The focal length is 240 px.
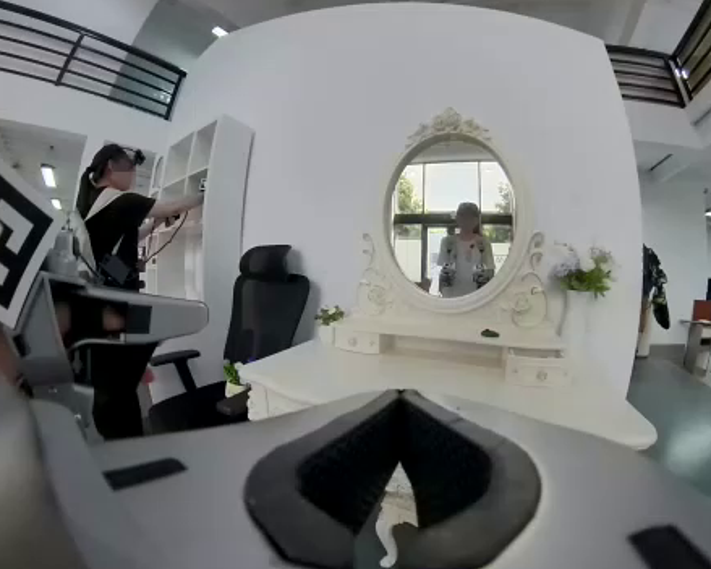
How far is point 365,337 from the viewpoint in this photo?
2.605ft

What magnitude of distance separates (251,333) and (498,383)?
1.05 m

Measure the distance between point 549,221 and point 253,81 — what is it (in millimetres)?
2003

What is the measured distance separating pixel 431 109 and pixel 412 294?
2.284 feet

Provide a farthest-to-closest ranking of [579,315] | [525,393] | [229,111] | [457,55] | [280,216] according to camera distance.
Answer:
[229,111] > [280,216] > [457,55] > [579,315] > [525,393]

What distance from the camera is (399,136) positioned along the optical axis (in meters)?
0.82

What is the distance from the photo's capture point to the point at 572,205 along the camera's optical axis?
1.815 feet

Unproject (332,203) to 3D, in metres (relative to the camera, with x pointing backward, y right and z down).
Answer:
(-1.055, -0.106, -0.354)

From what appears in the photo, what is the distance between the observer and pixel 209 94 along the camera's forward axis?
5.664 feet

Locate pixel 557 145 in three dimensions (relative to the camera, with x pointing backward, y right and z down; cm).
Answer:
(-55.2, 63.9, -46.2)

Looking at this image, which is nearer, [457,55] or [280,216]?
[457,55]

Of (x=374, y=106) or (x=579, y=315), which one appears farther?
(x=374, y=106)

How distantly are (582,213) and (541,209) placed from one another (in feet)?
0.45

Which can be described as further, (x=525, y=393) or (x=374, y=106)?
(x=374, y=106)

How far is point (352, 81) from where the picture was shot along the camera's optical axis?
945 millimetres

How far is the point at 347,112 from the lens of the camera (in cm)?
97.1

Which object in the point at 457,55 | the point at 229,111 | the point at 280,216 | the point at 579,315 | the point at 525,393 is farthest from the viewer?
the point at 229,111

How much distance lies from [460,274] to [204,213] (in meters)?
1.29

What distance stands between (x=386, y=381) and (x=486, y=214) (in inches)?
24.19

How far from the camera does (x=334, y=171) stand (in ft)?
3.40

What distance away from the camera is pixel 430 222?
817mm

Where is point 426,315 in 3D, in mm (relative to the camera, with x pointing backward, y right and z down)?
(-808, 242, 108)

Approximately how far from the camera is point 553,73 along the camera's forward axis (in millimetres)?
515
